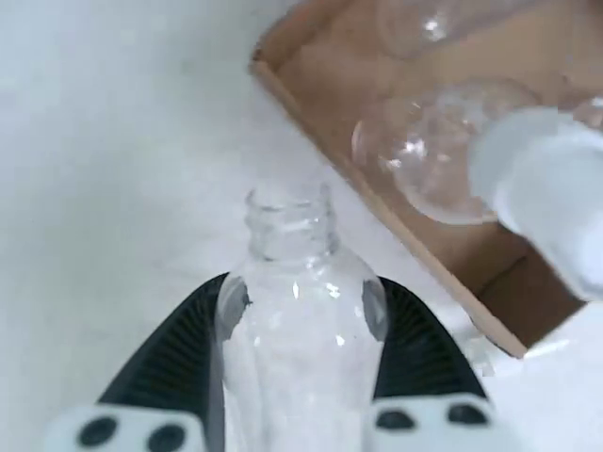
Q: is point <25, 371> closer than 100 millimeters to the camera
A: Nope.
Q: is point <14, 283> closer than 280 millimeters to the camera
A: Yep.
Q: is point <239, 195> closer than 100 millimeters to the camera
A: Nope.
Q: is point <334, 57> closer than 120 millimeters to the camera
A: Nope.
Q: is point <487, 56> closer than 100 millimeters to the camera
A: Nope.
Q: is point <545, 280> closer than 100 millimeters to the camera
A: Nope.
